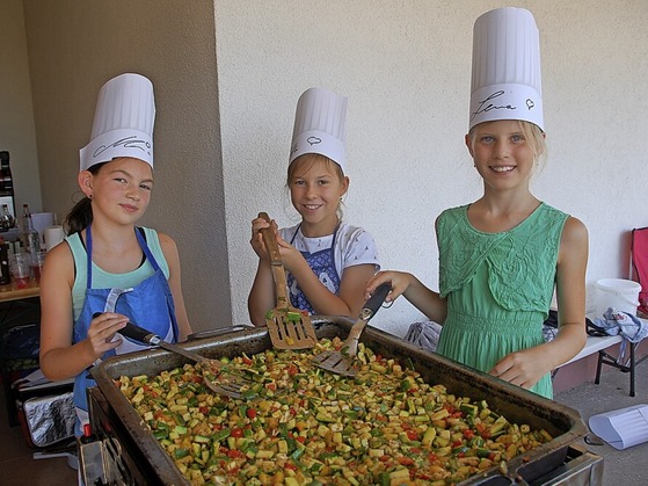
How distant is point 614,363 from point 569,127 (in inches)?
51.1

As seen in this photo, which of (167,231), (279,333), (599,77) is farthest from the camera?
(599,77)

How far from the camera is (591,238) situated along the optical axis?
10.3 ft

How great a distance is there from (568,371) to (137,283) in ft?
8.25

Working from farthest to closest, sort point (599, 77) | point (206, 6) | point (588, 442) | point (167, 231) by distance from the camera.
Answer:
point (599, 77)
point (167, 231)
point (206, 6)
point (588, 442)

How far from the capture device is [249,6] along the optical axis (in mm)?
1612

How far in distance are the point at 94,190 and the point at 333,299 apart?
595 mm

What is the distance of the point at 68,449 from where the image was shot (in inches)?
89.7

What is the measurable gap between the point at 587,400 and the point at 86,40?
326 cm

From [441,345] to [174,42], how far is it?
131cm

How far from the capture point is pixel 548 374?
3.83ft

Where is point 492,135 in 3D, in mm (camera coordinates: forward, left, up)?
(1129, -351, 225)

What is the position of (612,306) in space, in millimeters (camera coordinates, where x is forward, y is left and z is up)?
(2922, -1553, -343)

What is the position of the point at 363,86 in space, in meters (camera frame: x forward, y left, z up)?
(1.93, -0.14, 0.56)

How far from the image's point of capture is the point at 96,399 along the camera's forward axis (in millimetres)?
790

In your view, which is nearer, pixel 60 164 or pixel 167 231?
pixel 167 231

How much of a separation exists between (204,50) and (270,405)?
3.90ft

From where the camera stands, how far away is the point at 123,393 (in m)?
0.81

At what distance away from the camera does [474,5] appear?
87.9 inches

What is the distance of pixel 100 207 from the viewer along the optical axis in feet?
3.82

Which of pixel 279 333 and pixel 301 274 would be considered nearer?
pixel 279 333

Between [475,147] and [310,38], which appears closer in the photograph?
[475,147]

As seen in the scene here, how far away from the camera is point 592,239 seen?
3.17 metres
